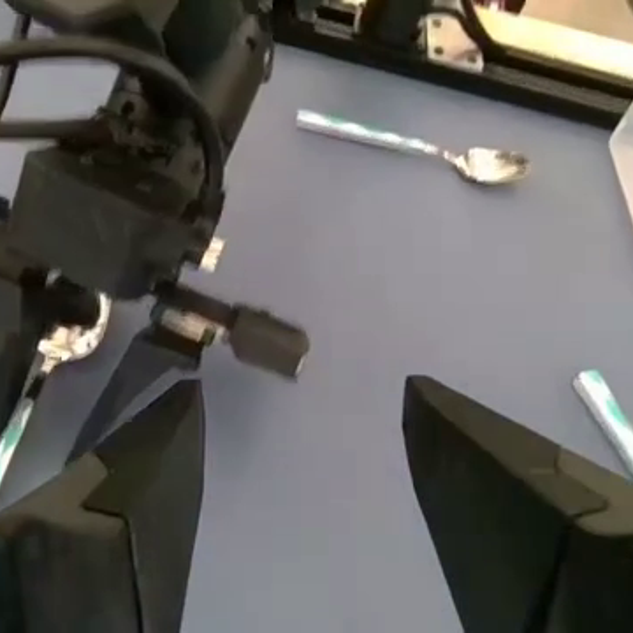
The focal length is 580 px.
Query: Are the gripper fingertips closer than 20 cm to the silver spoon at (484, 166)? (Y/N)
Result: N
